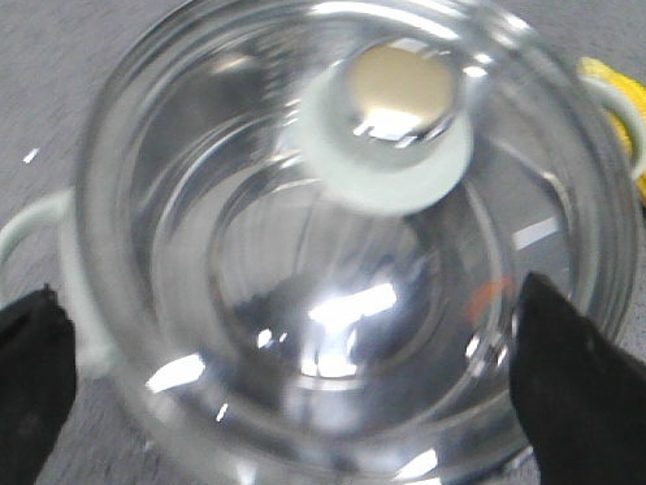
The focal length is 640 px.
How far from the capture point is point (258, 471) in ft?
0.747

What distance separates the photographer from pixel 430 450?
245 millimetres

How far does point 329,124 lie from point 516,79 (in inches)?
5.00

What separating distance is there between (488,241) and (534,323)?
0.248 m

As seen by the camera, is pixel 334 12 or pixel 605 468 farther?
pixel 334 12

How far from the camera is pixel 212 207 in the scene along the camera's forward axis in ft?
1.184

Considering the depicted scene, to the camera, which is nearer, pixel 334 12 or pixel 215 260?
pixel 334 12

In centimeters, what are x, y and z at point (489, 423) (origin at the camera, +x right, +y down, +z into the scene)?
(6.5, 7.0, 25.6)

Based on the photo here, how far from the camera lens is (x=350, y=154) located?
0.232m

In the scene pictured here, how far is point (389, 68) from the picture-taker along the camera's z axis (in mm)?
223

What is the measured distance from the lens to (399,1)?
322mm

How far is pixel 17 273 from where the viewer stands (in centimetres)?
37.6

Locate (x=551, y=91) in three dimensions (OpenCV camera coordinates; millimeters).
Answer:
(110, -73, 306)

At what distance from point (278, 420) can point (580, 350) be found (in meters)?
0.164

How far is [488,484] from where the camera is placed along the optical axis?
0.824ft

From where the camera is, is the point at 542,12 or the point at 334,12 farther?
the point at 542,12

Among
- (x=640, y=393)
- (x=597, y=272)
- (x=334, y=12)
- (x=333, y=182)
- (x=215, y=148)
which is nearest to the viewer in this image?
(x=640, y=393)

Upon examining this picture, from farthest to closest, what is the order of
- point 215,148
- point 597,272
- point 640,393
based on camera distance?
point 215,148 > point 597,272 > point 640,393

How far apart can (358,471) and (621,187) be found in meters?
0.167

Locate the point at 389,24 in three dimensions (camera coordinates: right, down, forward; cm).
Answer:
(3.5, -11.4, 32.9)

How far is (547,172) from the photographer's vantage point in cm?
30.8

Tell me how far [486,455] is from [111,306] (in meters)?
0.147

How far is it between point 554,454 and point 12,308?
7.7cm
